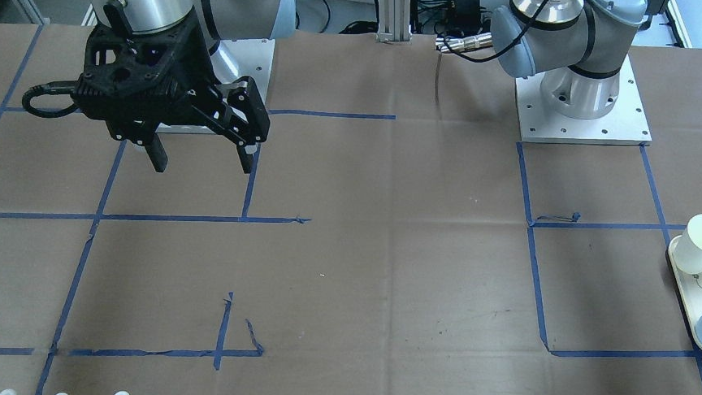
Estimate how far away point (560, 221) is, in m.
0.990
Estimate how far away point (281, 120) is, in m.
1.074
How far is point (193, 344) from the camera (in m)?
0.844
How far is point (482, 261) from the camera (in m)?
0.941
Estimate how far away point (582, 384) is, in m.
0.842
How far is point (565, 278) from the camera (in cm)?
93.6
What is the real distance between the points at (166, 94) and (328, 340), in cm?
49.1
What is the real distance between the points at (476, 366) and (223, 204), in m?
0.513
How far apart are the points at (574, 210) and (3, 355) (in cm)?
92.2
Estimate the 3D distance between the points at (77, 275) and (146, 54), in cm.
58.3
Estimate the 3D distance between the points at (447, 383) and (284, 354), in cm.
24.6
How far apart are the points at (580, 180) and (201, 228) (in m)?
0.669
